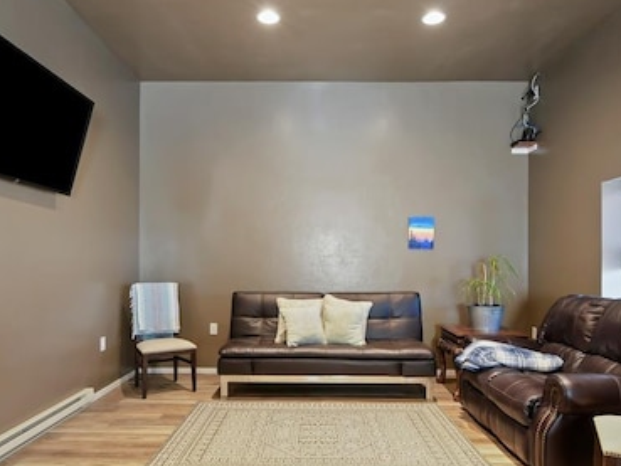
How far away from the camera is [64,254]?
3.54 m

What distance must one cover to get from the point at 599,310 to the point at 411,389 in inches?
72.2

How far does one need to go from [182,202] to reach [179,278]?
2.64ft

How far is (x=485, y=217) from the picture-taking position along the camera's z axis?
16.6 feet

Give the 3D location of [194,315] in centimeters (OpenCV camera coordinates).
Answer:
(-123, 88, 499)

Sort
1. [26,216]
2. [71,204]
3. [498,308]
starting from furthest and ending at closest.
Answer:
[498,308]
[71,204]
[26,216]

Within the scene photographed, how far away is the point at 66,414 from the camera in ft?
11.1

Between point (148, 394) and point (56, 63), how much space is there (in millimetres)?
2778

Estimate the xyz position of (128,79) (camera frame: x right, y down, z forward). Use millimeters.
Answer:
(-1808, -1506, 4837)

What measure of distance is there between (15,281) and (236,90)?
9.94 ft

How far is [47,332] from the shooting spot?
3259mm

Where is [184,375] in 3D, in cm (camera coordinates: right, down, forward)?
(-131, 149, 486)

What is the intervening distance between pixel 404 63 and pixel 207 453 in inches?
148

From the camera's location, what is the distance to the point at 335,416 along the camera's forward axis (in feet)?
11.7

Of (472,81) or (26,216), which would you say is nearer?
(26,216)

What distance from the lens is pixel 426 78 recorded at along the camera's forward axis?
5.02 meters

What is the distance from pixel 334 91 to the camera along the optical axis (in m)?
5.11

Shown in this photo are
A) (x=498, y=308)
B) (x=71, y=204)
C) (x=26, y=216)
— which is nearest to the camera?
(x=26, y=216)

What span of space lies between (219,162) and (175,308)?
5.27 ft

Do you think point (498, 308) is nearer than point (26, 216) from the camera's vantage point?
No

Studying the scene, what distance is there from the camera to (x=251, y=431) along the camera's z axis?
3.23 meters

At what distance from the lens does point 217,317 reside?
16.4 feet

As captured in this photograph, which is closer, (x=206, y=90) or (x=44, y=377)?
(x=44, y=377)
